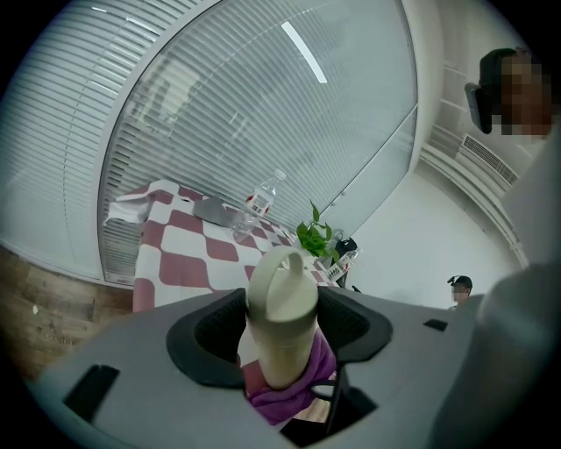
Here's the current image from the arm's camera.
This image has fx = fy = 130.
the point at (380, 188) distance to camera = 127.2 cm
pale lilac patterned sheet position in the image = not visible
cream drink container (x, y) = (281, 307)
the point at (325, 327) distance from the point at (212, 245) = 29.2 cm
